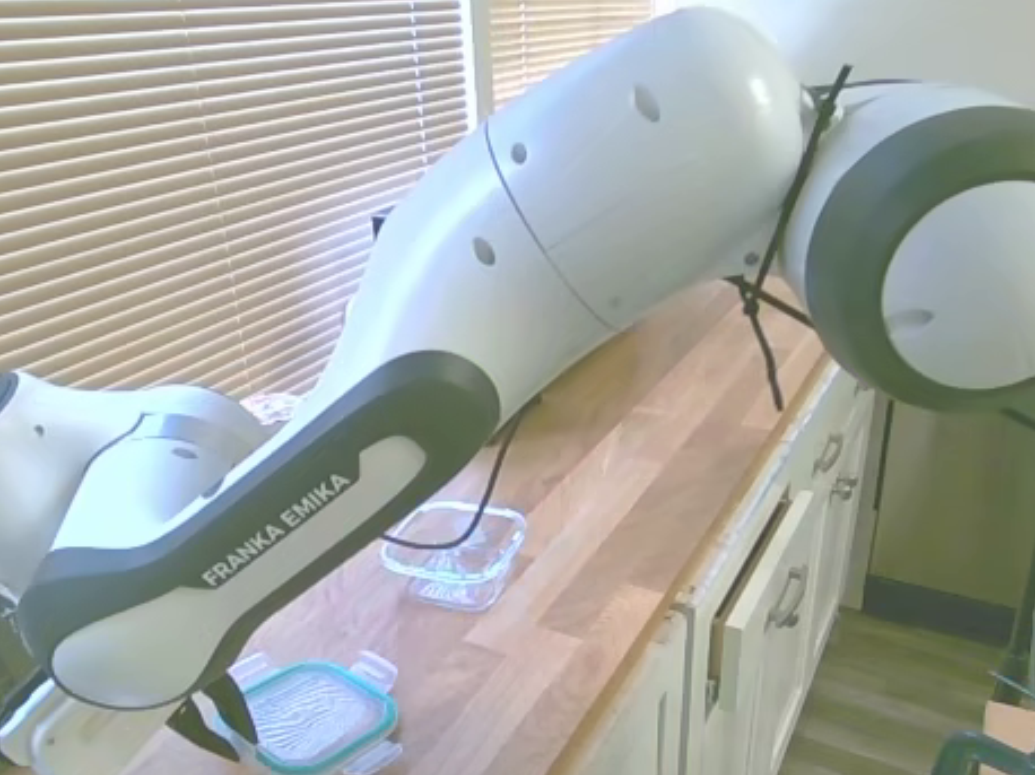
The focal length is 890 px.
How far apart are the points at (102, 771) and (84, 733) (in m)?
0.033
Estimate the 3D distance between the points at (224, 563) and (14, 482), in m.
0.152
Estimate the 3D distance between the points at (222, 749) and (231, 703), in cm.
3.6
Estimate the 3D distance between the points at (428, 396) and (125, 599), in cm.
16.2
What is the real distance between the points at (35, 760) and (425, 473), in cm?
34.3
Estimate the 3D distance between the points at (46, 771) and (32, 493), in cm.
19.2
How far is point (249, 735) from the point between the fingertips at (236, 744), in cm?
1.6
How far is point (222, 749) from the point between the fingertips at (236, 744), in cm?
2.7
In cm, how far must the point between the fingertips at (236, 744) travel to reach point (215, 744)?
3.5
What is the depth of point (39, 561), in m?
0.480
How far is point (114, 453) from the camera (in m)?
0.458
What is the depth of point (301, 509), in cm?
37.1
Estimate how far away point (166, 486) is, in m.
0.437
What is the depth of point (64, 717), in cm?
53.9
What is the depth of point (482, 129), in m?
0.373
